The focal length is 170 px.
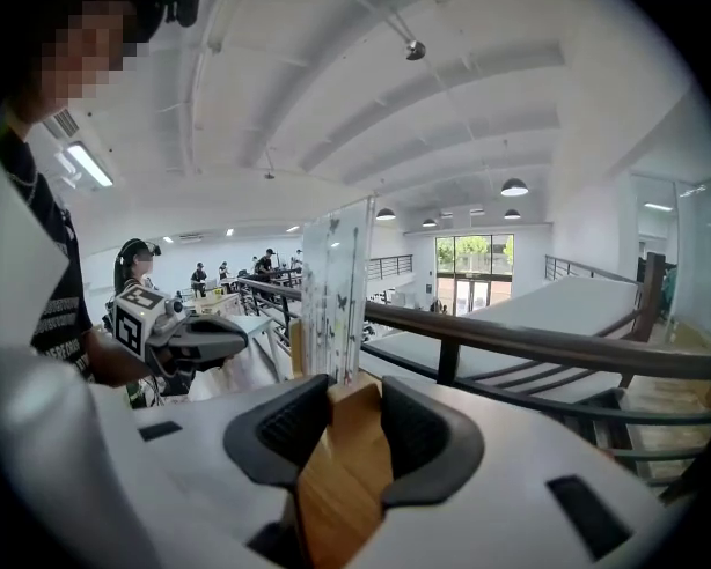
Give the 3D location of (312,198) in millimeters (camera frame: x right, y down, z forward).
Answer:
(-1238, -2457, 4644)

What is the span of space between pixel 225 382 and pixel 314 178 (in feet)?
16.615

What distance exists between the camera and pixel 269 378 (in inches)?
69.07

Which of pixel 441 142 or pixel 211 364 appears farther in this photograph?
pixel 441 142

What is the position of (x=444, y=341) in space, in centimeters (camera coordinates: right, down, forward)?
(28.5, 18.5, 51.4)

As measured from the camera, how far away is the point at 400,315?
622 mm

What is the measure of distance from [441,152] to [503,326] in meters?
4.565

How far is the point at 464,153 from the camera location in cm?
327.4

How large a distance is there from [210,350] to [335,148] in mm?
4346

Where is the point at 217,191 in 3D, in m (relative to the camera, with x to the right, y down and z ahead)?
(-3.291, -2.228, 3.275)

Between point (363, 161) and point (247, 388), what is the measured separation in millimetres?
5268

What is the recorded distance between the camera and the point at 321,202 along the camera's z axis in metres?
4.819

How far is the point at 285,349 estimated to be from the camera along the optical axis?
1880 mm

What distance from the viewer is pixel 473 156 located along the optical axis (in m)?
3.356

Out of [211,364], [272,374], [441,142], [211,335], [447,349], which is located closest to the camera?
[211,335]

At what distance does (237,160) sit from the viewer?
2.984 meters

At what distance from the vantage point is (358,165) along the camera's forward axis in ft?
14.312

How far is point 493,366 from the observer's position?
5.190 ft

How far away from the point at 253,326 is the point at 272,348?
331mm

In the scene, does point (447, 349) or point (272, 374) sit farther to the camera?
point (272, 374)

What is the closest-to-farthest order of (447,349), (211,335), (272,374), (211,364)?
(211,335), (211,364), (447,349), (272,374)

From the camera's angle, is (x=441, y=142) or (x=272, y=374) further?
(x=441, y=142)

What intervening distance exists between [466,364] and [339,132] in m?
4.595
